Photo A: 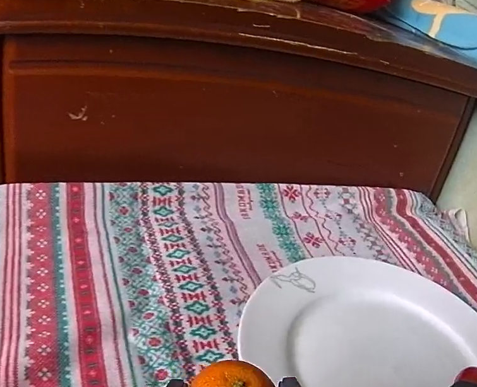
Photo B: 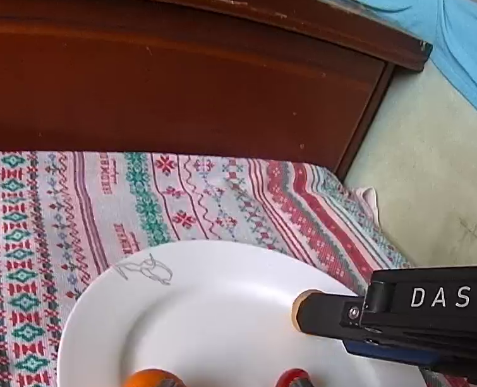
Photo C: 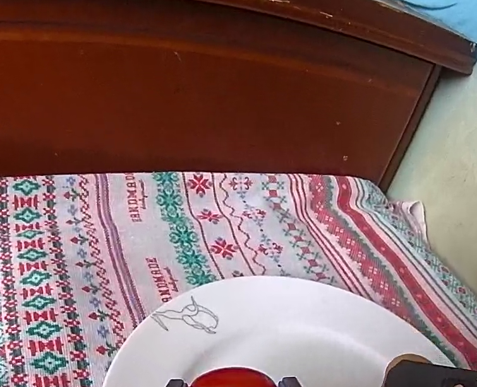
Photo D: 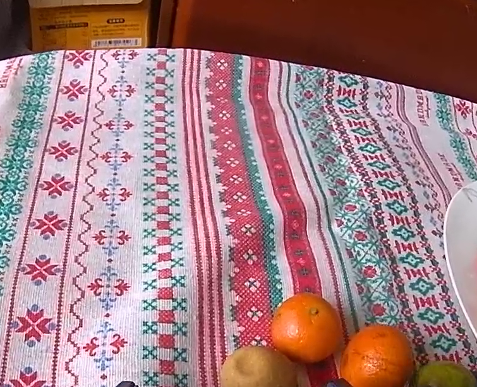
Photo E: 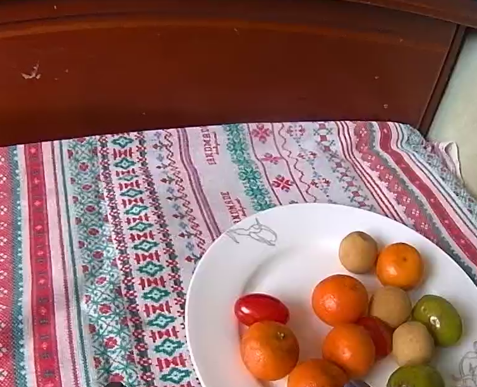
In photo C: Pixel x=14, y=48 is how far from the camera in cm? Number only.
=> 24.4
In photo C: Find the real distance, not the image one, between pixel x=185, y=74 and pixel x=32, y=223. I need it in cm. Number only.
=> 13.2
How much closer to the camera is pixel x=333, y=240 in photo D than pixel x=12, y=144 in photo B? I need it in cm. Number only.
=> 7.8
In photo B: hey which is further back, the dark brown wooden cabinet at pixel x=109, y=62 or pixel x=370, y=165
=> pixel x=370, y=165
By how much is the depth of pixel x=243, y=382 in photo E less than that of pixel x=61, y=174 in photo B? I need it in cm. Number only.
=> 9.4
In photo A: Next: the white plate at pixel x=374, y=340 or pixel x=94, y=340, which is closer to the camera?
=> pixel x=94, y=340
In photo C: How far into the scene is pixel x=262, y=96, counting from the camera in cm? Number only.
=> 32.4
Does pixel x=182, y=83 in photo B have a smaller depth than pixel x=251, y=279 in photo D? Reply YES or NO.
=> NO
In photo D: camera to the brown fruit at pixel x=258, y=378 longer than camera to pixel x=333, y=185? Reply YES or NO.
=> NO
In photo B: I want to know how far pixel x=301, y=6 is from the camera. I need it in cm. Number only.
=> 32.8
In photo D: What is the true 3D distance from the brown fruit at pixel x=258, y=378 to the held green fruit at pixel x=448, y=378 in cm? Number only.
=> 8.1
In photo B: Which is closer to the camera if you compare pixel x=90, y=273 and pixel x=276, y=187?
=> pixel x=90, y=273
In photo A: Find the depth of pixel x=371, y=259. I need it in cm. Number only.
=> 38.1
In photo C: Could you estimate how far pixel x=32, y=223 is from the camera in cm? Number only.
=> 26.1
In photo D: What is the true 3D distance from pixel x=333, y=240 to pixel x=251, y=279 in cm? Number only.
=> 5.4
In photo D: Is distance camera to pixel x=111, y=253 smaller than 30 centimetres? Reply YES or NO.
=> YES
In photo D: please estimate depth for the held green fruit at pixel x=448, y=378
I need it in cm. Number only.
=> 17.0
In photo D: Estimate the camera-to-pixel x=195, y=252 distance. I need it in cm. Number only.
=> 21.5
